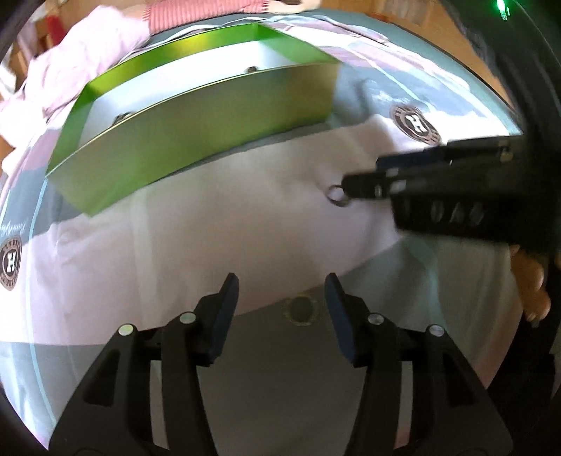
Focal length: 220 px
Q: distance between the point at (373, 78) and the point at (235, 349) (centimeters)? approximately 40.5 cm
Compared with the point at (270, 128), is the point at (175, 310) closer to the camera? yes
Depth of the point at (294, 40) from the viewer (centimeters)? approximately 18.3 cm
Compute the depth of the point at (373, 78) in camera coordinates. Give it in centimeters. approximately 27.9 cm
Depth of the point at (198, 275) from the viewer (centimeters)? approximately 13.8 cm
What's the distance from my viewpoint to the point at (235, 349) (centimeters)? approximately 11.7 cm
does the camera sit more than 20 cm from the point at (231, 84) no
